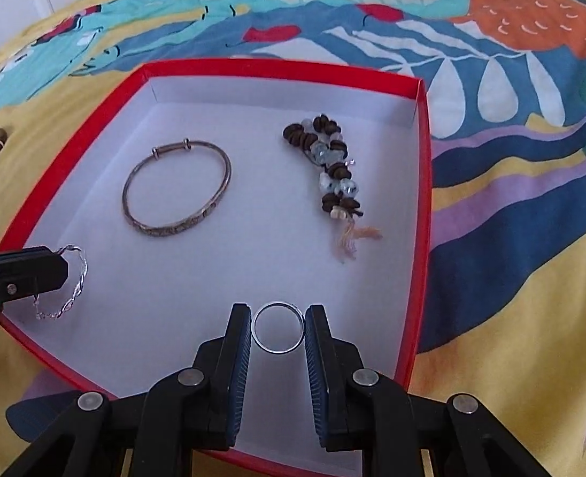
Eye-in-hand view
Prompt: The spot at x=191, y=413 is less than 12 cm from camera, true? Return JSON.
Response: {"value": true}

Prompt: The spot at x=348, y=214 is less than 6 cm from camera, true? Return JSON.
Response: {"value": false}

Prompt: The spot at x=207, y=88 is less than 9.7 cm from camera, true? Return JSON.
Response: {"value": false}

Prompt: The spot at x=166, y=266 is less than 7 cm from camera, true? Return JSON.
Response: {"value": false}

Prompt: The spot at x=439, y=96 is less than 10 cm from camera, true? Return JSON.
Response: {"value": false}

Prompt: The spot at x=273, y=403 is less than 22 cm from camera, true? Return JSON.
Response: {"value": true}

